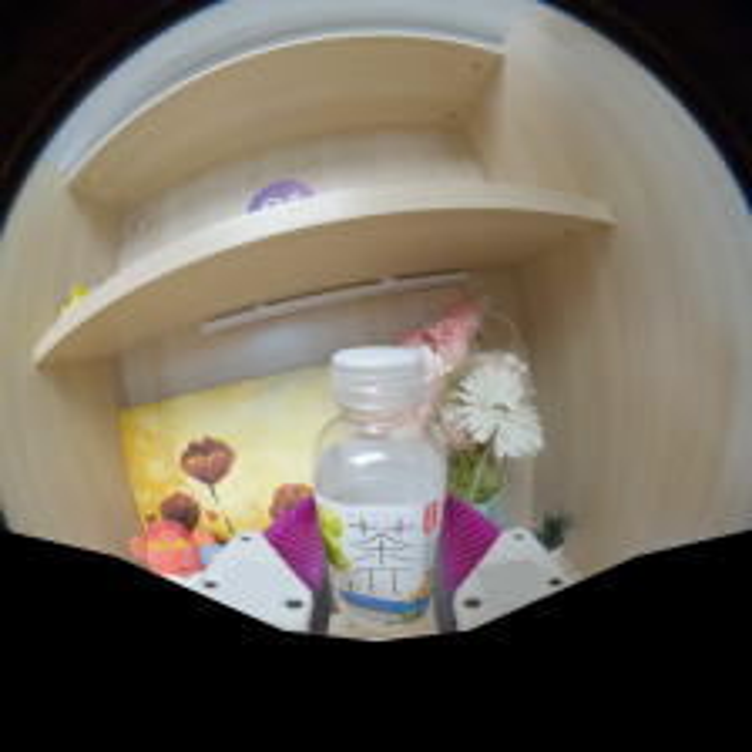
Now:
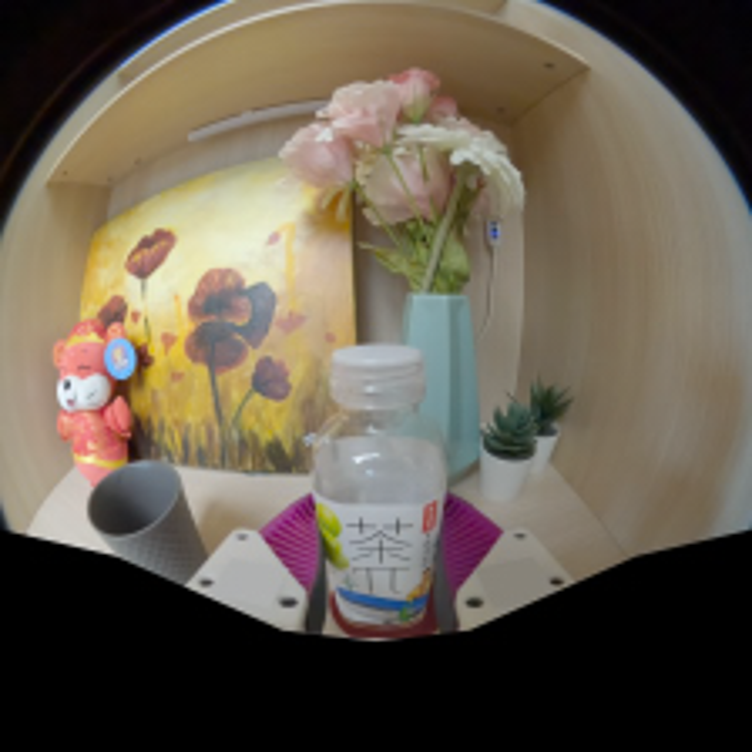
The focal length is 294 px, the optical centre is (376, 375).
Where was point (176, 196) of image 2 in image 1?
[215, 402]
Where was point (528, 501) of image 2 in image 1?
hidden
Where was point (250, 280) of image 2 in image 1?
hidden
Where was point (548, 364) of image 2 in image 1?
[555, 492]
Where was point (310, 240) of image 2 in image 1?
hidden
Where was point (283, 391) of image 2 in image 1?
hidden
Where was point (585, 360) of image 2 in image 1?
[582, 496]
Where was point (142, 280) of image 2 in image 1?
[209, 485]
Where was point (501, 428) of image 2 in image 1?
hidden
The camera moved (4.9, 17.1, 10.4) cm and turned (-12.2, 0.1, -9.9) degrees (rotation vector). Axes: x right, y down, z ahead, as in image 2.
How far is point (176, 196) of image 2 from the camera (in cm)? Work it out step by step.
Match in image 1: (215, 402)
Lens distortion: too large to triangulate
Depth ≈ 27.8 cm
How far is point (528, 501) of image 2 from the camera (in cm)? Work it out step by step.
Match in image 1: hidden, so can't triangulate
Depth ≈ 26.5 cm
